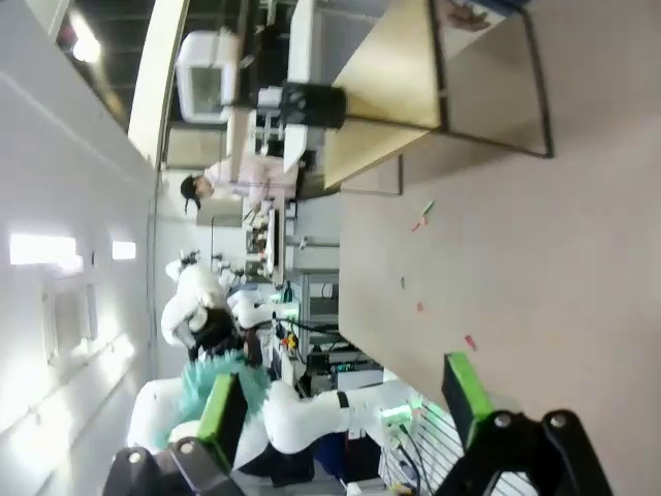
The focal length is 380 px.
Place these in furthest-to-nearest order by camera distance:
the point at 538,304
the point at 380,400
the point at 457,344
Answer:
the point at 380,400 > the point at 457,344 > the point at 538,304

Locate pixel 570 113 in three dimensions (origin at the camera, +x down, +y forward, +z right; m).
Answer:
(-0.177, 0.363, 0.299)

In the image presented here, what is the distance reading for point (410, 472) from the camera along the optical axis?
81.8cm

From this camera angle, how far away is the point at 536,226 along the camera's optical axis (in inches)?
17.69

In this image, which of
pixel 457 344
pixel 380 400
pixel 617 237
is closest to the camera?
pixel 617 237

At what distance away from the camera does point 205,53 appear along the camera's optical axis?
403 millimetres

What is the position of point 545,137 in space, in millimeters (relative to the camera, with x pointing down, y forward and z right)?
(-158, 413, 288)

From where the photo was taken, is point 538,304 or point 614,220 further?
point 538,304

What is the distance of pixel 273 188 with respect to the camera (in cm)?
225.4

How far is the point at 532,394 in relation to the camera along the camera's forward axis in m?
0.431

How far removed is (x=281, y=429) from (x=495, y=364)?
548mm

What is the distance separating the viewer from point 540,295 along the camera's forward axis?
0.438 m

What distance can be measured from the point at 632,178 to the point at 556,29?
22.0cm

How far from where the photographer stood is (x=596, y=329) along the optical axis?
1.100ft

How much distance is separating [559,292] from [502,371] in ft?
0.538

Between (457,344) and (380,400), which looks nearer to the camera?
(457,344)

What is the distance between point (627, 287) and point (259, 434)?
0.837 meters

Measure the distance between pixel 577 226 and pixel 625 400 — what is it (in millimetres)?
208

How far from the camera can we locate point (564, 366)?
37.8cm

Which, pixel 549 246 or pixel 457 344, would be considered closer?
pixel 549 246

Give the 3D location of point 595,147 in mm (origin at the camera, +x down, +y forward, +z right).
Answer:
(-126, 332, 306)

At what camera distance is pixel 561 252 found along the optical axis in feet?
1.319

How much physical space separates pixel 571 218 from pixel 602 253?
0.066 metres
